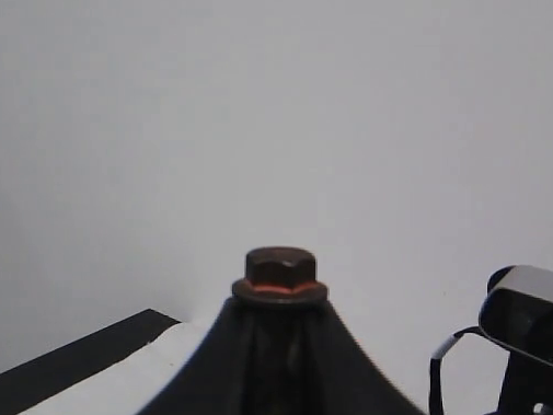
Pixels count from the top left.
Query: please estimate depth for pixel 504,7
Answer in centimetres. Answer in a sentence.
Result: In this image, the depth of pixel 504,7 is roughly 54.4 cm.
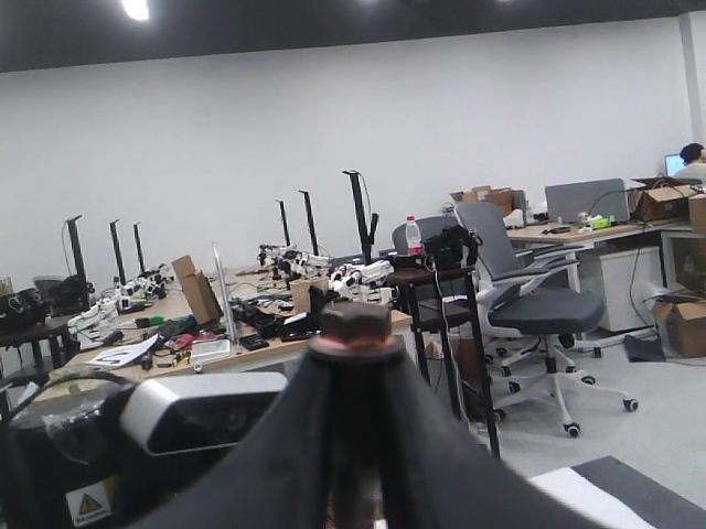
Query: please estimate depth for pixel 384,185
Answer in centimetres. Answer in a sentence.
Result: In this image, the depth of pixel 384,185 is roughly 440.1 cm.
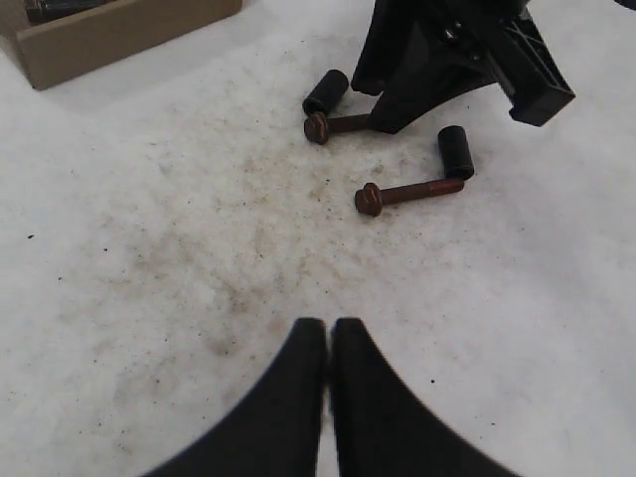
Query: please estimate depth for pixel 116,440
Answer in centimetres. Answer in a sentence.
Result: In this image, the depth of pixel 116,440 is roughly 20.8 cm.
